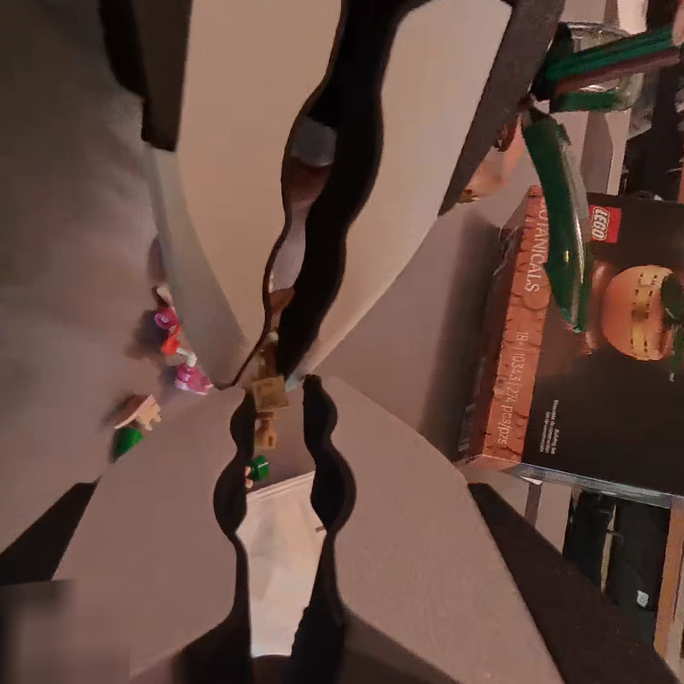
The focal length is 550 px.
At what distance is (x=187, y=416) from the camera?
10.6 cm

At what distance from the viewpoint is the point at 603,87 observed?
0.883 ft

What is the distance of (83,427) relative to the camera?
0.16 m

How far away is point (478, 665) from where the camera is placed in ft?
0.20

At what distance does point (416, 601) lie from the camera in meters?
0.07

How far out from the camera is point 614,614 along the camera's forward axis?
70mm

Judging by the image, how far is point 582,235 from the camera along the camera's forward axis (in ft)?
0.76
